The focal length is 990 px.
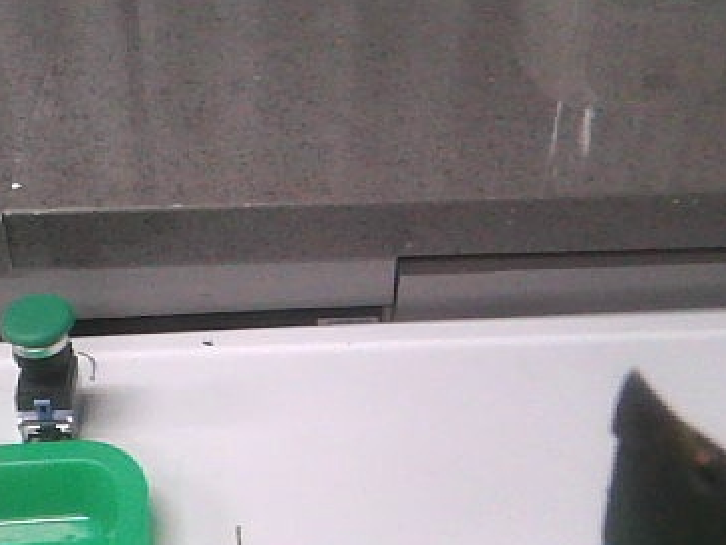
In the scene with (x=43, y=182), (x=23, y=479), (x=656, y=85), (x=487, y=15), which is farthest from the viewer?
(x=487, y=15)

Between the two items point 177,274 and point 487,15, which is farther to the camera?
point 487,15

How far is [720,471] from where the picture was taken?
100 mm

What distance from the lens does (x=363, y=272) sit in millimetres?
611

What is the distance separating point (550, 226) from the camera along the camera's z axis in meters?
0.592

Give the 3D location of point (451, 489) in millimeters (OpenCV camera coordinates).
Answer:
(44, 110, 520)

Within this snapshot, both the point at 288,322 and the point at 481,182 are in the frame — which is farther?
the point at 288,322

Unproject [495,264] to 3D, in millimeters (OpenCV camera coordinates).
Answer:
(81, -5, 620)

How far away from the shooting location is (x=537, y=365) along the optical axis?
0.603 metres

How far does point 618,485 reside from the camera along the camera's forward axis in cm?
11.8

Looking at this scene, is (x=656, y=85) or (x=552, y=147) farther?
(x=656, y=85)

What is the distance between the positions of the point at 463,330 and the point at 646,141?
6.48 inches

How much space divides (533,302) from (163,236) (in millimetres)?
239

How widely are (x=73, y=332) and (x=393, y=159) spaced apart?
0.225 m

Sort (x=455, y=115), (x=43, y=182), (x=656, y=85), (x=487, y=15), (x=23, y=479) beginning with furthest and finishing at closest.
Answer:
(x=487, y=15), (x=656, y=85), (x=455, y=115), (x=43, y=182), (x=23, y=479)

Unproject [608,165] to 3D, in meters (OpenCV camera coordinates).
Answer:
(0.146, -0.065, 0.613)

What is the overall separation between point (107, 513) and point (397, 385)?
185 millimetres

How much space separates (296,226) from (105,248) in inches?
4.36

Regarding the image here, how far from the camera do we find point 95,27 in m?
0.749

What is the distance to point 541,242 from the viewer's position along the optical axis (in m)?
0.599

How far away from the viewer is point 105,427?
53.9 cm

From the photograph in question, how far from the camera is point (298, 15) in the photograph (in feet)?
2.587

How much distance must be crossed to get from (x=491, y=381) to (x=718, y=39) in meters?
0.360
